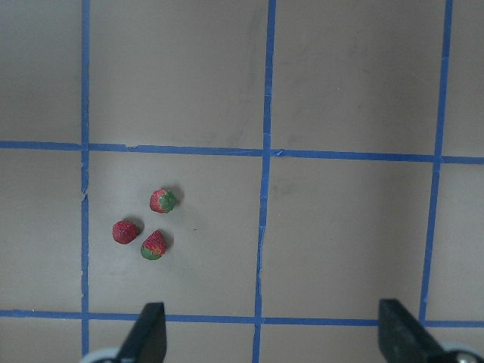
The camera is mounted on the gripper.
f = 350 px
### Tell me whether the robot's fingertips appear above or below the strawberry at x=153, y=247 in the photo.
Below

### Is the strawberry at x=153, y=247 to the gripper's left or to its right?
Left

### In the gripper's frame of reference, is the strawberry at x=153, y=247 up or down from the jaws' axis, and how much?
Down by 5.6 cm

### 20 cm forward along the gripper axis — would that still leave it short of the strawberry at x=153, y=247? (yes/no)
Yes

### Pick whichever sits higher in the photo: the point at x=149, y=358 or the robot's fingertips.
The robot's fingertips

